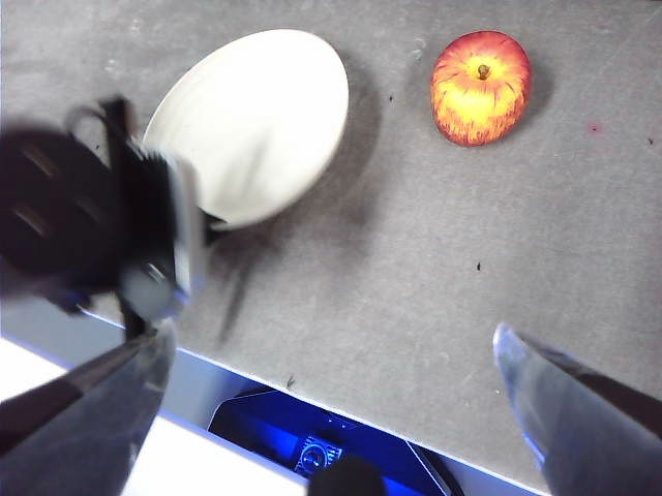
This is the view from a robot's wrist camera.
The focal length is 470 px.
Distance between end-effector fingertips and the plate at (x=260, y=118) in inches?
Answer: 13.3 inches
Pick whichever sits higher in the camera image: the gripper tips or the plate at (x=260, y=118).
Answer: The plate at (x=260, y=118)
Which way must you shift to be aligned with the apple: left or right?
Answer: Right
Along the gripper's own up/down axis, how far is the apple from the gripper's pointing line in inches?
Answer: 2.3 inches up
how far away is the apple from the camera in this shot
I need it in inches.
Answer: 12.1 inches
